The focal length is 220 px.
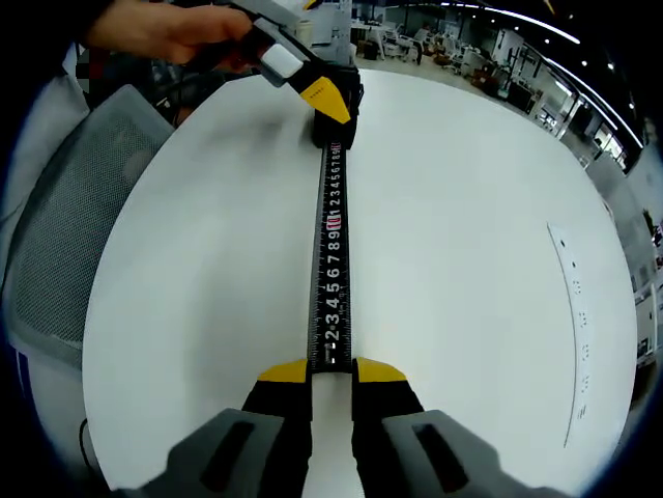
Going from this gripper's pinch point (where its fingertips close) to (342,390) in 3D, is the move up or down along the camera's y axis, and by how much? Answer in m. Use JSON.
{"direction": "down", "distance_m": 0.022}

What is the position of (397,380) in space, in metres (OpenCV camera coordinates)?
(0.026, 0.053, 0.080)

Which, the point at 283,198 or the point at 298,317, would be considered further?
the point at 283,198

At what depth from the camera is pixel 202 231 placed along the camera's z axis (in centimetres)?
16.9

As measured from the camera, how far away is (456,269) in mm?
158

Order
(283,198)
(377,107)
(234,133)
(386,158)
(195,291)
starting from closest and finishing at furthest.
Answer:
(195,291) < (283,198) < (386,158) < (234,133) < (377,107)

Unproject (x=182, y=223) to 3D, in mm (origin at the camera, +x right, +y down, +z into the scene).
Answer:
(-148, -32, 173)

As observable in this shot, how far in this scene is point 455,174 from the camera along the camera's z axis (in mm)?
208

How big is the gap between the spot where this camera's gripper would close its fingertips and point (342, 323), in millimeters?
25

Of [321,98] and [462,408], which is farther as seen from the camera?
[321,98]

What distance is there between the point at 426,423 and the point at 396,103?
386 mm

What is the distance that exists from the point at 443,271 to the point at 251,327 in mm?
148

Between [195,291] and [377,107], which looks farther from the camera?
[377,107]

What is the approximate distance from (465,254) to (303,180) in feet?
0.53

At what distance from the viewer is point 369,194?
18.8 cm

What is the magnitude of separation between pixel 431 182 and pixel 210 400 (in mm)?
271

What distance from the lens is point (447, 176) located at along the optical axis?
0.20 meters

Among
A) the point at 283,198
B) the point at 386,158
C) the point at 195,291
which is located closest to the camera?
the point at 195,291

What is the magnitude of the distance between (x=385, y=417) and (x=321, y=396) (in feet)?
0.24

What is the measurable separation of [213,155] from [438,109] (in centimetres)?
35.9

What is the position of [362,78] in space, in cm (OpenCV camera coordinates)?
(5.4, -36.4, 33.8)

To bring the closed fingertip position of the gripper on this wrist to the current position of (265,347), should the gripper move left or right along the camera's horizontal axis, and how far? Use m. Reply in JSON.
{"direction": "left", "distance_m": 0.050}

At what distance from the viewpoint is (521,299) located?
5.74 inches

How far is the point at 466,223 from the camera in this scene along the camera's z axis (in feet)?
0.58

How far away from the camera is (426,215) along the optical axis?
0.591 ft

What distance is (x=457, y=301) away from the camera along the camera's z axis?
0.15 m

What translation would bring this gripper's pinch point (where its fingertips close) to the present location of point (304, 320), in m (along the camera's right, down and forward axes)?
(-0.025, -0.020, 0.015)
